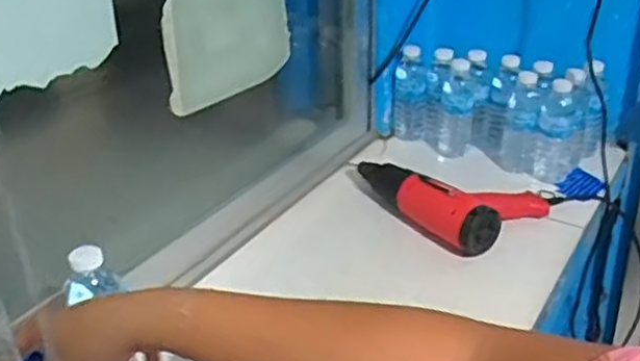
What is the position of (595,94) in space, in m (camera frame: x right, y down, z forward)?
(0.468, -0.146, 1.162)

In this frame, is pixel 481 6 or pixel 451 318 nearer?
pixel 451 318

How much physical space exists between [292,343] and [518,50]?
98.5 centimetres

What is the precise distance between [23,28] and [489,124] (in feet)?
2.470

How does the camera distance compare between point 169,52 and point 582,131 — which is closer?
point 169,52

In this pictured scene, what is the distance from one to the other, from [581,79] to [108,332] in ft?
2.936

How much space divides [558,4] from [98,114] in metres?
0.770

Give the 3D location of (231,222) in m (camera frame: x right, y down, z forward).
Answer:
(-0.132, 0.063, 1.105)

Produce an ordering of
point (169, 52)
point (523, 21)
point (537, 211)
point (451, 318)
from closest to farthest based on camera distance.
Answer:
1. point (451, 318)
2. point (169, 52)
3. point (537, 211)
4. point (523, 21)

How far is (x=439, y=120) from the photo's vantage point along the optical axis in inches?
48.79

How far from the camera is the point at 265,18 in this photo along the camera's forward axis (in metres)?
0.955

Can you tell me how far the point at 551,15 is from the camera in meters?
1.204

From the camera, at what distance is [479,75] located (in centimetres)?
119.1

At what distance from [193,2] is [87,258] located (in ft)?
1.034

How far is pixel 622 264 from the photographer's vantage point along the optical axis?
134.6 cm

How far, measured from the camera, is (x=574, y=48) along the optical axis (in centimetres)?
120.6

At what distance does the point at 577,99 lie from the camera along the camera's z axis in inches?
43.97

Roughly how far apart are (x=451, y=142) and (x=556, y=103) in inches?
8.20

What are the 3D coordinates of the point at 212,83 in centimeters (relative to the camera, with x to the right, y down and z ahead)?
(-13.3, -12.2, 90.5)

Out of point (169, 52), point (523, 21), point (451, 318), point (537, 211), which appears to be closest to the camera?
point (451, 318)

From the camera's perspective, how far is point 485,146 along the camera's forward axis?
1211 mm

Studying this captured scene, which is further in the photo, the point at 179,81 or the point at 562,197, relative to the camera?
the point at 562,197

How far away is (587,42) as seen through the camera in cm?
118.7
